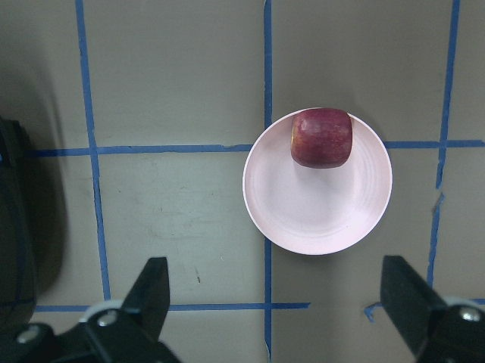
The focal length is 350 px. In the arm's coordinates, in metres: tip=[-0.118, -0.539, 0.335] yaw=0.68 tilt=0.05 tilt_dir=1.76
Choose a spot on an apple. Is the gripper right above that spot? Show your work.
Apple: at (322, 130)
Where the gripper would land: (257, 169)
Gap right in the image ~ 0.074 m
Gap up in the image ~ 0.053 m
Image right, in the arm's axes = (cos(yaw), sin(yaw)) = (cos(0.68), sin(0.68)) = (0.778, 0.629)
Image up, in the arm's axes = (-sin(yaw), cos(yaw)) = (-0.629, 0.778)
Move = gap right * image right + gap up * image up = 0.074 * (0.778, 0.629) + 0.053 * (-0.629, 0.778) = (0.024, 0.088) m
Goal = tip + move = (-0.118, -0.539) + (0.024, 0.088) = (-0.094, -0.451) m
Length of the move = sqrt(0.024**2 + 0.088**2) = 0.091 m
Lined up (within 0.02 m)? 0.091 >= 0.02, so no
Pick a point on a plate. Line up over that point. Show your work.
Plate: at (312, 211)
Where the gripper would land: (257, 169)
Gap right in the image ~ 0.078 m
Gap up in the image ~ -0.062 m
Image right, in the arm's axes = (cos(yaw), sin(yaw)) = (cos(0.68), sin(0.68)) = (0.778, 0.629)
Image up, in the arm's axes = (-sin(yaw), cos(yaw)) = (-0.629, 0.778)
Move = gap right * image right + gap up * image up = 0.078 * (0.778, 0.629) + (-0.062) * (-0.629, 0.778) = (0.100, 0.001) m
Goal = tip + move = (-0.118, -0.539) + (0.100, 0.001) = (-0.018, -0.538) m
Length of the move = sqrt(0.100**2 + 0.001**2) = 0.100 m
Lined up already (within 0.02 m)? 0.100 >= 0.02, so no
